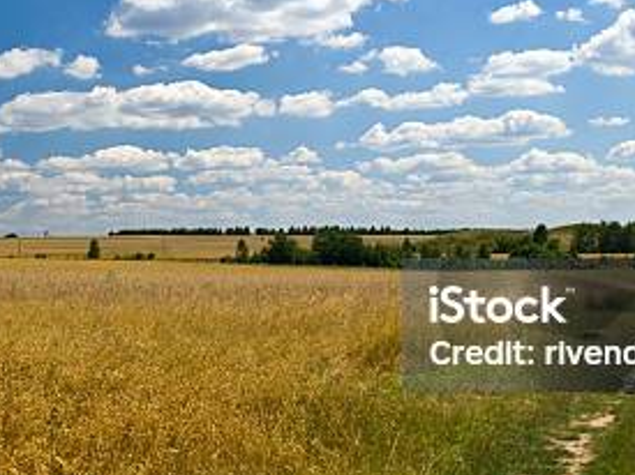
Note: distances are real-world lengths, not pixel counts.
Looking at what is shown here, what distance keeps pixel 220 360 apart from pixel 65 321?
27.8ft

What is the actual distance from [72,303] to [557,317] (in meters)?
18.1

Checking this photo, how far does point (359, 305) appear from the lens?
109 ft

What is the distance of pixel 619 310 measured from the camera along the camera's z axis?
139 feet

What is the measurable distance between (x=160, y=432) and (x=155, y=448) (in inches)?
12.2

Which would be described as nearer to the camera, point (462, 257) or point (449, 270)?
point (449, 270)

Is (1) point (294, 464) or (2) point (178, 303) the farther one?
(2) point (178, 303)

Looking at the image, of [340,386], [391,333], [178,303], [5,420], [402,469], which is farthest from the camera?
[178,303]

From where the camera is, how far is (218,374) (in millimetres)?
14126

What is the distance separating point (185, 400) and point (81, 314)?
587 inches

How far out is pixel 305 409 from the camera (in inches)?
543

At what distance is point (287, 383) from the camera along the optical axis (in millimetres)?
14789

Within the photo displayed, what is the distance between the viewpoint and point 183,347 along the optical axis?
676 inches

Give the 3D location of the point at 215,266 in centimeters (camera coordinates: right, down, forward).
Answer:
(-686, 193, 7025)

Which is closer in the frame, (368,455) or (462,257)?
(368,455)

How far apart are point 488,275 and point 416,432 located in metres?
22.8

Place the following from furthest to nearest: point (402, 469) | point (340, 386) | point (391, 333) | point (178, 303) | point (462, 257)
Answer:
point (462, 257) → point (178, 303) → point (391, 333) → point (340, 386) → point (402, 469)

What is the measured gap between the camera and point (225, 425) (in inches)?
451

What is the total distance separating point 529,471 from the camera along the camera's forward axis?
1377cm

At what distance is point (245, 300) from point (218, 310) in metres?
6.15

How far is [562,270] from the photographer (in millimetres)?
47698

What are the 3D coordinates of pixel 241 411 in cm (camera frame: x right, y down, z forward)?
(-92, 209, 1270)

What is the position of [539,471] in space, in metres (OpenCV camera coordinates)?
(2.85, 3.01, 13.82)
